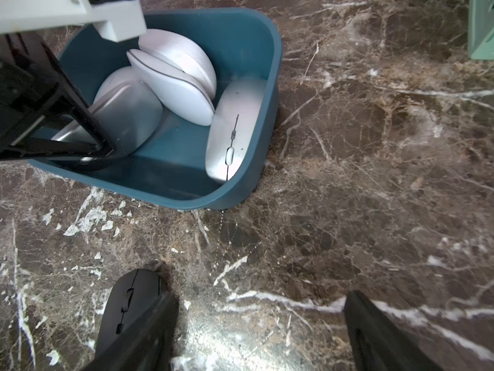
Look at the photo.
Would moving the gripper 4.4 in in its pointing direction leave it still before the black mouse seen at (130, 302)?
no
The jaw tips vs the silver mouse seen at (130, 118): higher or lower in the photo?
lower
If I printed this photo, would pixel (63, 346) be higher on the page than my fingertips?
no
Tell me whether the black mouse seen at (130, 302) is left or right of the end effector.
left
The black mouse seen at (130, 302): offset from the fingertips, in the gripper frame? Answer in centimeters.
left: 10.9 cm, down: 7.2 cm and forward: 5.3 cm
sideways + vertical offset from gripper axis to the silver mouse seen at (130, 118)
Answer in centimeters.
left: 12.9 cm and up: 5.2 cm
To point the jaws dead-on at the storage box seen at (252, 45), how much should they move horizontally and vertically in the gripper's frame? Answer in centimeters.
left: 0.7 cm and up: 11.1 cm
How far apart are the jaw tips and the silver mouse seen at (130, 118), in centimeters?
about 20.4 cm
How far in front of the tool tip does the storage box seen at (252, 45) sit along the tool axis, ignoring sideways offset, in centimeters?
about 16.8 cm
